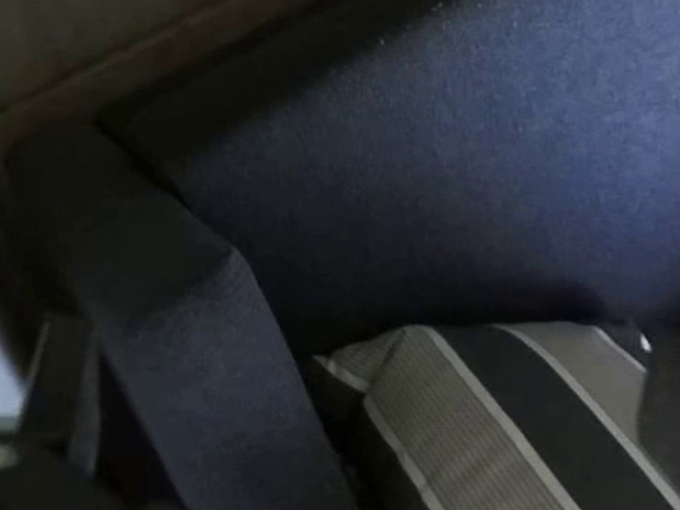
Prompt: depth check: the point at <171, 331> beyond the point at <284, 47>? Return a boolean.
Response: False

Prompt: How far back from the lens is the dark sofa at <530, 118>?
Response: 38.6 inches from the camera.

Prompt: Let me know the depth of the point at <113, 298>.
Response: The camera is 27.7 inches from the point at <113, 298>.

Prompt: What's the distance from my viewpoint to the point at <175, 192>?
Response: Maybe 33.7 inches.

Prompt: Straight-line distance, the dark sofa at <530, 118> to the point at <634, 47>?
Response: ~4.8 inches

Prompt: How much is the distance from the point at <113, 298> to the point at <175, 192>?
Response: Just about 6.9 inches.

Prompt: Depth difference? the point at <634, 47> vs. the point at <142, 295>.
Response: My estimate is 12.1 inches.

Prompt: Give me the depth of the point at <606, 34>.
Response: That's 38.9 inches.

